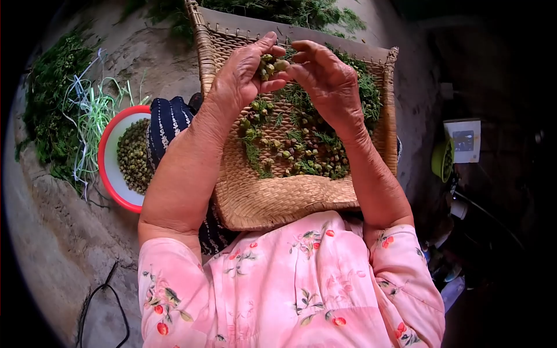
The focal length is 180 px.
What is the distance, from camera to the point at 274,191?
1.241 feet

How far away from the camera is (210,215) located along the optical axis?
0.891 ft

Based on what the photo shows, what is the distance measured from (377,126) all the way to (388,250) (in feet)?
0.97

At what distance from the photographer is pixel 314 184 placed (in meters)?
0.37

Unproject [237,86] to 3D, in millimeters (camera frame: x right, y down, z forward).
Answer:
(-45, -105, 194)

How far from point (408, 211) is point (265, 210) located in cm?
26.3

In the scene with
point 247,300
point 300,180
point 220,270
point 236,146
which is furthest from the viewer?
point 300,180

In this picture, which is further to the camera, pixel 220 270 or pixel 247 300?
pixel 220 270

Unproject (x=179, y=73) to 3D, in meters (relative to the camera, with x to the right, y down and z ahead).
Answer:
(-0.373, -0.388, 0.545)

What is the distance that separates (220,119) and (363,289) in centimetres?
26.7

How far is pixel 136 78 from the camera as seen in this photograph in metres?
0.49

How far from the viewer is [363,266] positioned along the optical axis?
194 mm

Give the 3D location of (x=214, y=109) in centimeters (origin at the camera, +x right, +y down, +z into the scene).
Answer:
(-7.0, -7.4, 18.8)

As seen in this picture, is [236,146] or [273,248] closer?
[273,248]

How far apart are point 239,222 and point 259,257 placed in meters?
0.06

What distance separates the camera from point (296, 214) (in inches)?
12.33

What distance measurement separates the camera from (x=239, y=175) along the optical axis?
344 mm

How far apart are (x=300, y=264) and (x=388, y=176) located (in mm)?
184

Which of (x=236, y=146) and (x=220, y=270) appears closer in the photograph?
(x=220, y=270)

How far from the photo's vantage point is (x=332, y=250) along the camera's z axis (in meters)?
0.23

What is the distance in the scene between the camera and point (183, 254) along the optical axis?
17.8 centimetres

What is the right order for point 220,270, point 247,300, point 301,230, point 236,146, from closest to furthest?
point 247,300 < point 220,270 < point 301,230 < point 236,146

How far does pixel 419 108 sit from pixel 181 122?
172.0 cm
